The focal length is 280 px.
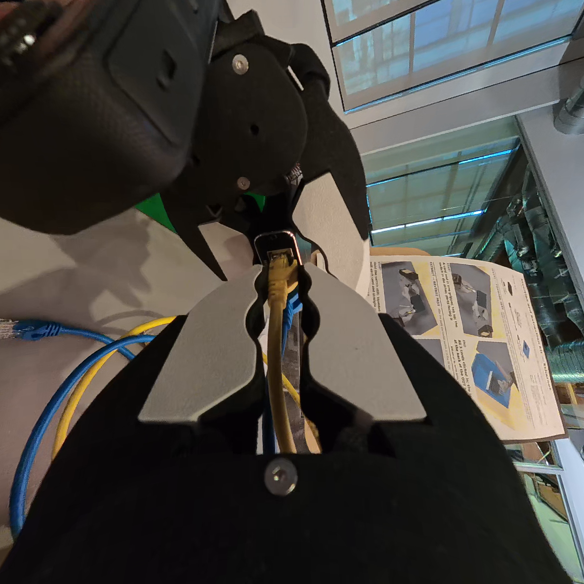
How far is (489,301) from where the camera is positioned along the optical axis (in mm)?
481

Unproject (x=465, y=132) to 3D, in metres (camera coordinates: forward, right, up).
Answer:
(3.075, 1.917, 1.775)

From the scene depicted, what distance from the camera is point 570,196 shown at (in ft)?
8.04

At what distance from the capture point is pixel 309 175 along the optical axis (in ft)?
0.40

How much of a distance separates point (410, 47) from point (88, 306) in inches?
137.31

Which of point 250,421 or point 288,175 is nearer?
point 250,421

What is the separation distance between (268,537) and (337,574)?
0.01m

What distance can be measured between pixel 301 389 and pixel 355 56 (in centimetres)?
344.2

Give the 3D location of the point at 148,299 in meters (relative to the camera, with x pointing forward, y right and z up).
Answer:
(0.312, -0.165, -0.007)

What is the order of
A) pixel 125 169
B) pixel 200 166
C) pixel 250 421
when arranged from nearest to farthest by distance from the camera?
1. pixel 125 169
2. pixel 250 421
3. pixel 200 166

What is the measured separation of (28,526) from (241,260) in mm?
125

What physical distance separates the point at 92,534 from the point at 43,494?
0.055 ft

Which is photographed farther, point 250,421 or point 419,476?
point 250,421

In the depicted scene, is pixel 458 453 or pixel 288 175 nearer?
pixel 458 453

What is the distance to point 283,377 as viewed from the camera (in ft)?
1.20

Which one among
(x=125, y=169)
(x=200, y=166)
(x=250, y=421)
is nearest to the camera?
(x=125, y=169)

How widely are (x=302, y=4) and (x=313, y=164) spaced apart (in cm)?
304.8

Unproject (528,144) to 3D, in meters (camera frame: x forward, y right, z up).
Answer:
(2.697, 2.277, 1.435)

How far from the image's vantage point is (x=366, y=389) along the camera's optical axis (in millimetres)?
71

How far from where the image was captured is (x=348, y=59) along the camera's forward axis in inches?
102.50

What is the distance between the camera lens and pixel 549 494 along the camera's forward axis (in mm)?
3421

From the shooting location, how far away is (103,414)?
64 millimetres

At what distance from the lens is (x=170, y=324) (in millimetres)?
90
